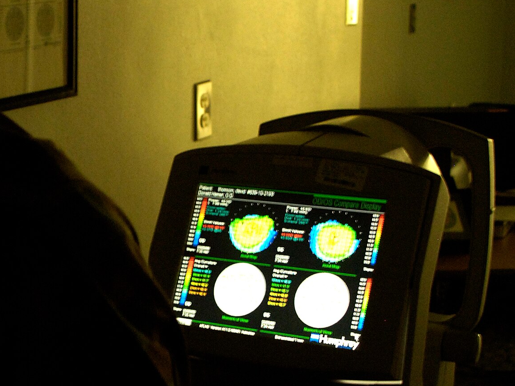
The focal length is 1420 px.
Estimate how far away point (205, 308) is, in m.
1.879
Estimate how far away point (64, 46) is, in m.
2.310
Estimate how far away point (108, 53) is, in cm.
245.5
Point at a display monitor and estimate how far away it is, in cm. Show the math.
Position in the image: (299, 256)
Edge pixels: (157, 226), (428, 283)
Span in pixels = √((428 - 157)² + (283 - 226)²) = 277 px
Actual span ≈ 35.7 cm
Distance from the camera = focal length × actual span / span in pixels = 1420 × 35.7 / 277 = 183.0 cm
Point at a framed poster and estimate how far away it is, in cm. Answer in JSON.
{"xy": [28, 4], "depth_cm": 220.3}
